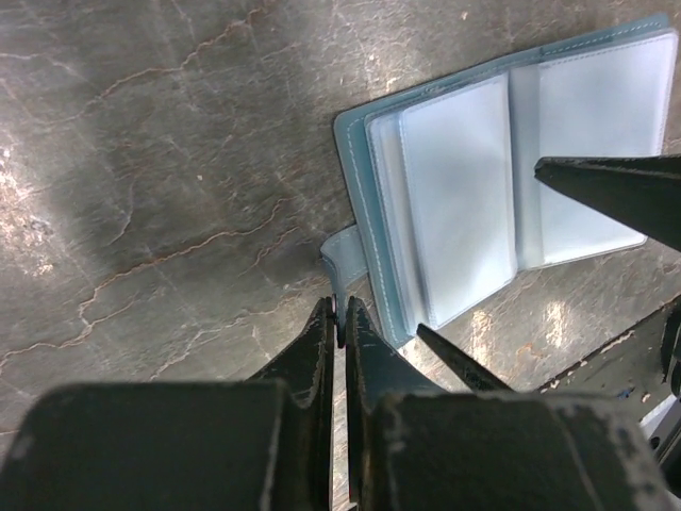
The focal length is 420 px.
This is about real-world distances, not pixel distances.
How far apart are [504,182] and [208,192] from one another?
12.2 cm

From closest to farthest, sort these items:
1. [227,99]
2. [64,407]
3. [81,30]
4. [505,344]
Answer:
[64,407] → [81,30] → [227,99] → [505,344]

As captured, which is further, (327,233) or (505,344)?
(505,344)

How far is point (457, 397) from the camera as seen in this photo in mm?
33

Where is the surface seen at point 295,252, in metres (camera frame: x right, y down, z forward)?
(-0.019, -0.001, 0.152)

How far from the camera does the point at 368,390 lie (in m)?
0.07

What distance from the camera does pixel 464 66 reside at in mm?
165

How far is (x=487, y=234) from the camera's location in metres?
0.18

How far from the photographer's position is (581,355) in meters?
0.29

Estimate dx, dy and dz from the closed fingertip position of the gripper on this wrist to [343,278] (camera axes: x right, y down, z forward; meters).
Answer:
(0.001, -0.011, 0.016)

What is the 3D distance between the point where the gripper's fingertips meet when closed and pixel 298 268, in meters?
0.02

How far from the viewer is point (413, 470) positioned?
0.03 meters

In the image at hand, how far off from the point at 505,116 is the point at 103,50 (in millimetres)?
141

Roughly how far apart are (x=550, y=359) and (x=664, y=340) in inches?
6.44

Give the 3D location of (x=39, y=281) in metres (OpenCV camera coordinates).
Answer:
(-0.085, 0.007, 0.115)

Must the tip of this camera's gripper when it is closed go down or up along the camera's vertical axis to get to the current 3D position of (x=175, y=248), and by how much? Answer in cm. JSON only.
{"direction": "up", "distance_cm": 2.2}

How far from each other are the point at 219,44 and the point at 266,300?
0.277ft

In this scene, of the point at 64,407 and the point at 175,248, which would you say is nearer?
the point at 64,407

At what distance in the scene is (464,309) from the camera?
0.627 ft

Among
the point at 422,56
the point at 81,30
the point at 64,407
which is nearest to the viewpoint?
the point at 64,407

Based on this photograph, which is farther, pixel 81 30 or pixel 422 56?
pixel 422 56

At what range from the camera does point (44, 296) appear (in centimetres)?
11.6

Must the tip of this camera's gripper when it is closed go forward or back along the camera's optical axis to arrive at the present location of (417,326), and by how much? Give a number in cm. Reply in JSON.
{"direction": "forward", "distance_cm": 1.9}

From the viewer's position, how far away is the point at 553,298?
0.25m

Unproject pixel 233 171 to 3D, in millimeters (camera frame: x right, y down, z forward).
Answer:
(-36, -27, 133)

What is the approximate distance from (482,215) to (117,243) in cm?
13.8

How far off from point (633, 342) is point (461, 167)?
0.869ft
